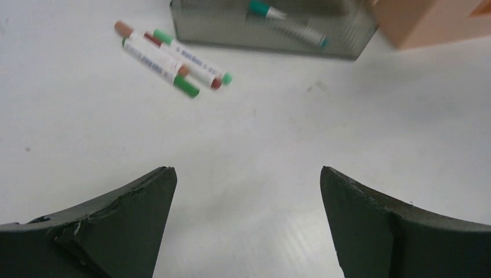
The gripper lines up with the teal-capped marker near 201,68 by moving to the left.
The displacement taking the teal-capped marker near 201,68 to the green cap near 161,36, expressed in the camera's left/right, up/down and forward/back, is 0.055 m left, 0.046 m up and 0.017 m forward.
